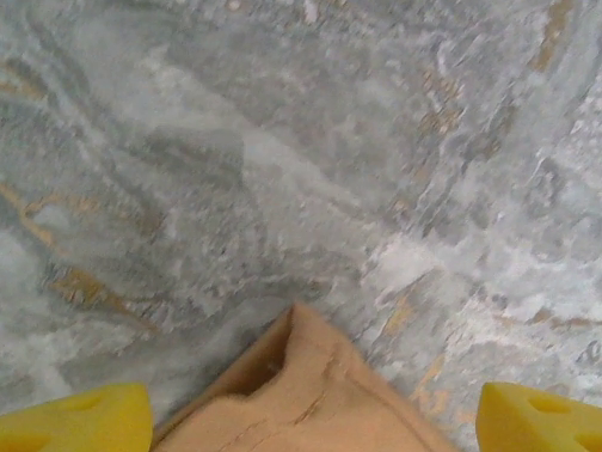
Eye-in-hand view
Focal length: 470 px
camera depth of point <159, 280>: 11.3 cm
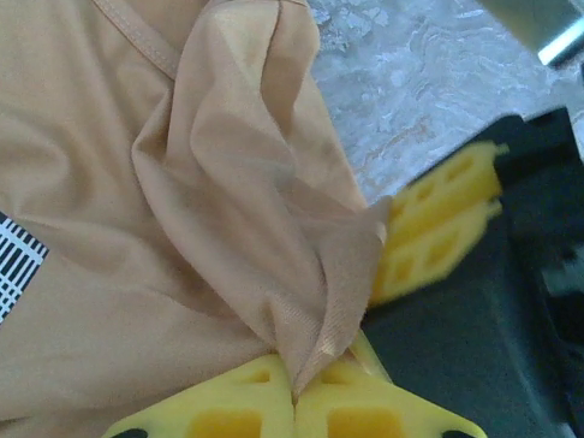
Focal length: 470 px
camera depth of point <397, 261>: 11.2 cm
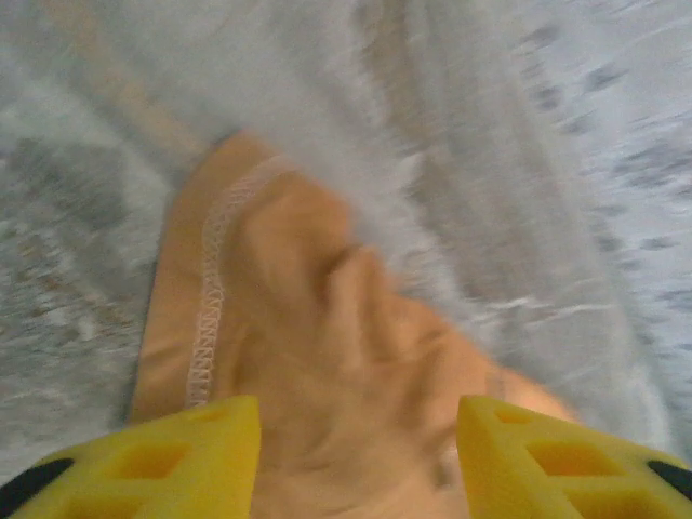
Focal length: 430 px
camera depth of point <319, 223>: 13.9 cm
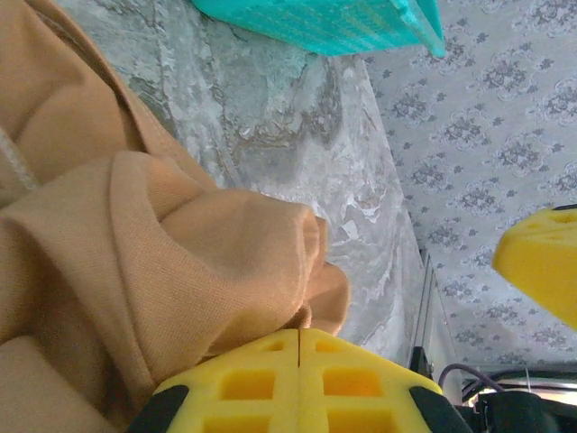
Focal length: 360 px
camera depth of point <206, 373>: 6.7 cm
